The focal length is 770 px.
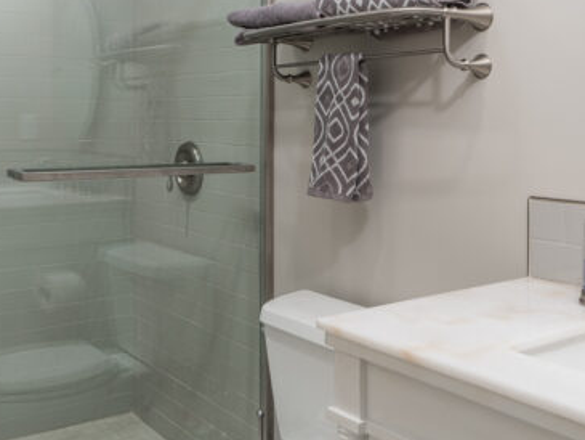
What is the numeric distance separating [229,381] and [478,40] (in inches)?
49.8

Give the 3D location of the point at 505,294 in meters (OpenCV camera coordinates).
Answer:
(0.39, 0.13, 1.47)

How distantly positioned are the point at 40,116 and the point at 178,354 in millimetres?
823

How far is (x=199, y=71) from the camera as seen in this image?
220 centimetres

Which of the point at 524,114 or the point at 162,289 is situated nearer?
the point at 524,114

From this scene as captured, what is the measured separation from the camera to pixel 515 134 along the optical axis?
63.9 inches

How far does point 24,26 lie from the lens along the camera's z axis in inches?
73.4

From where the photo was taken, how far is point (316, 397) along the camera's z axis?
6.07 feet

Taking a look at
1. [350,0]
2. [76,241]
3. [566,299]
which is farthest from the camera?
[76,241]

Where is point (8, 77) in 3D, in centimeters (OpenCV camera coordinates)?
(-71, -36, 187)

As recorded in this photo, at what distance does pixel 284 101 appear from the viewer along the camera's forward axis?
2.28 meters

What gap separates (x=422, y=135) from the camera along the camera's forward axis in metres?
1.84

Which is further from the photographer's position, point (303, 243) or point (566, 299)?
point (303, 243)

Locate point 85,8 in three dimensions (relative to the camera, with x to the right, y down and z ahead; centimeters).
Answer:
(-54, -55, 194)

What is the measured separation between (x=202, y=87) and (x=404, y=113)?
64 centimetres

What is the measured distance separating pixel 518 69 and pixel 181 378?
52.4 inches

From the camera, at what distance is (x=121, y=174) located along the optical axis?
207 cm

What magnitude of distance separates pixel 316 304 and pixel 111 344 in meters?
0.62

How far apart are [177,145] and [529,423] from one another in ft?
4.67

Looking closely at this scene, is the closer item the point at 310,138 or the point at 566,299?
the point at 566,299

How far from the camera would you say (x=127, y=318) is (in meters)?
2.22

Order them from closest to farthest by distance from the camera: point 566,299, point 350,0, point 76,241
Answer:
point 566,299 < point 350,0 < point 76,241

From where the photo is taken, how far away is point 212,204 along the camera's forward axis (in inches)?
90.2
